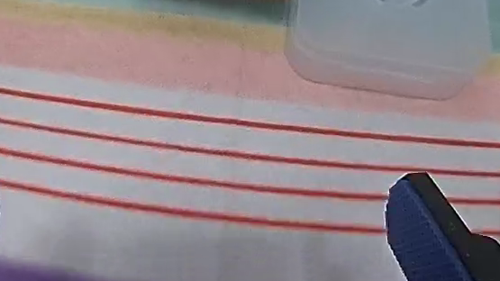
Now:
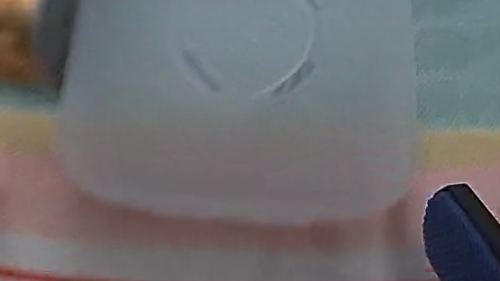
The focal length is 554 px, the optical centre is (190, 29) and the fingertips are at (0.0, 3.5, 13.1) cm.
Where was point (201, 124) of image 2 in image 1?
[375, 18]
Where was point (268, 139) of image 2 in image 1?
[411, 28]
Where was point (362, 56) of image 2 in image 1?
out of view
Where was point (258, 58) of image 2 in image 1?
out of view
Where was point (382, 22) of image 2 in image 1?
out of view
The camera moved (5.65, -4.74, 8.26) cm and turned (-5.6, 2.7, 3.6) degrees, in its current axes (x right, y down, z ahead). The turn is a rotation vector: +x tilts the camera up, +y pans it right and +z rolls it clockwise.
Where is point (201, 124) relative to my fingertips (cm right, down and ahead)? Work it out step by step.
Same point in image 1: (375, 18)
Lens distortion: small
Corrected for the turn = (375, 18) rotated by (5.6, -2.7, -3.6) degrees = (345, -47)
Shift in y = -47 - 124 = -171 px
Pixels from centre = -47 - 29 = -76 px
Depth = (focal length * move down - pixels from centre * move ahead) / shift = (554 * (-4.74) - (-76) * 8.26) / (-171) = (-2625.96 - (-627.76)) / (-171) = -1998.2 / (-171) = 11.7 cm
Right of the camera = (x - centre x) * depth / focal length = (201 - 190) * 11.7 / 554 = 0.2 cm
Down from the camera = (y - centre y) * depth / focal length = (124 - 29) * 11.7 / 554 = 2.0 cm
From the fingertips = (right, down, depth) - fingertips = (0.2, 2.0, 11.7) - (0.0, 3.5, 13.1) = (0.2, -1.5, -1.4) cm
Between the fingers? maybe
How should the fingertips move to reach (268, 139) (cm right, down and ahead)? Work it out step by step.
Same point in image 1: (411, 28)
Lens distortion: large, but it mostly cancels out here
Corrected for the turn = (411, 28) rotated by (5.6, -2.7, -3.6) degrees = (380, -39)
Shift in y = -39 - 139 = -178 px
Pixels from centre = -39 - 29 = -68 px
Depth = (focal length * move down - pixels from centre * move ahead) / shift = (554 * (-4.74) - (-68) * 8.26) / (-178) = (-2625.96 - (-561.68)) / (-178) = -2064.28 / (-178) = 11.6 cm
Right of the camera = (x - centre x) * depth / focal length = (268 - 190) * 11.6 / 554 = 1.6 cm
Down from the camera = (y - centre y) * depth / focal length = (139 - 29) * 11.6 / 554 = 2.3 cm
From the fingertips = (right, down, depth) - fingertips = (1.6, 2.3, 11.6) - (0.0, 3.5, 13.1) = (1.6, -1.2, -1.5) cm
Between the fingers? maybe
